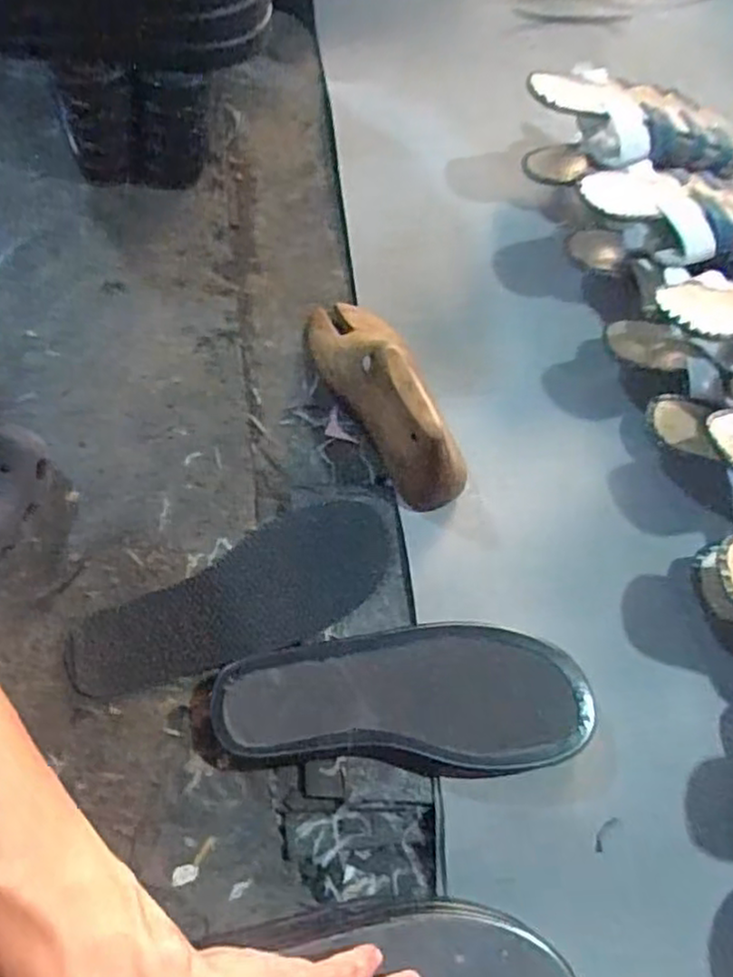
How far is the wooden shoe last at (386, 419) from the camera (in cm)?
57.5
